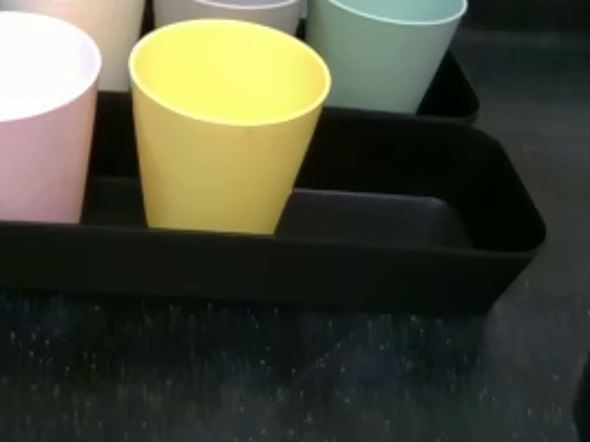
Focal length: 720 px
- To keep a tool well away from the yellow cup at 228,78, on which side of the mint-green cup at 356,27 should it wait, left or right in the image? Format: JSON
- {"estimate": "right"}
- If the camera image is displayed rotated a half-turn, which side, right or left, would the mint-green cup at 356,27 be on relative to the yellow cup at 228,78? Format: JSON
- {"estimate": "left"}
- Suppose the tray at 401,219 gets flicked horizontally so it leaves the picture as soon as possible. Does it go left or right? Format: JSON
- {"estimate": "right"}
